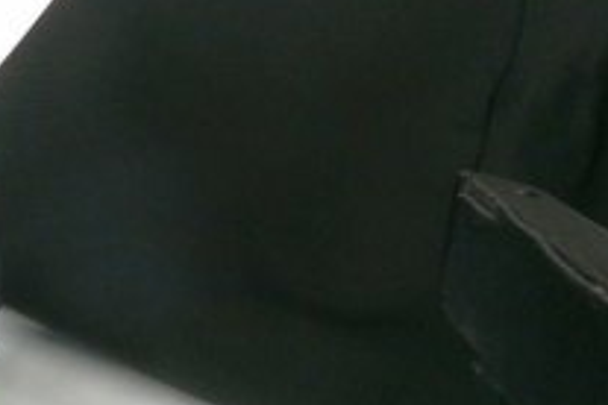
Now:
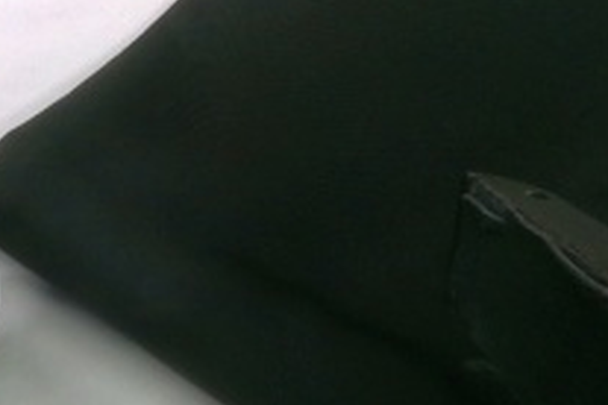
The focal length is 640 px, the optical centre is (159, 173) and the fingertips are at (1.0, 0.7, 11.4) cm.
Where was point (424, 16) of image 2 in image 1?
out of view
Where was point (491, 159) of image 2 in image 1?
[362, 110]
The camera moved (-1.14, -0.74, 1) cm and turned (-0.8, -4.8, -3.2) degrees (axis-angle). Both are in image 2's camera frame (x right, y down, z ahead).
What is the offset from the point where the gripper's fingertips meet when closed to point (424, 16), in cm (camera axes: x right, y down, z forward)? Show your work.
Same point in image 1: out of view, so can't triangulate
Depth by eye ≈ 16.5 cm
Right of the camera = (x - centre x) * depth / focal length = (424 - 159) * 16.5 / 640 = 6.8 cm
Down from the camera = (y - centre y) * depth / focal length = (16 - 173) * 16.5 / 640 = -4.0 cm
From the fingertips = (right, down, depth) - fingertips = (6.8, -4.0, 16.5) - (1.0, 0.7, 11.4) = (5.8, -4.7, 5.1) cm
Would the fingertips close on that exact spot? no
